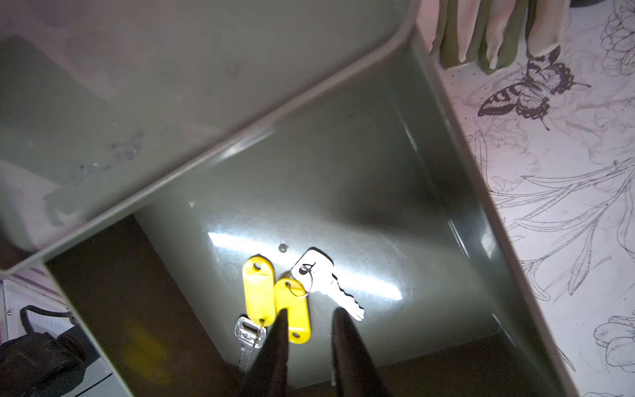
How far should I advance the hand so its fingertips are level with the yellow oblong tag at (289, 292)? Tell me briefly. Answer: Looks like 4.4 centimetres.
so is the yellow oblong tag at (289, 292) left of the tool tip or what Answer: yes
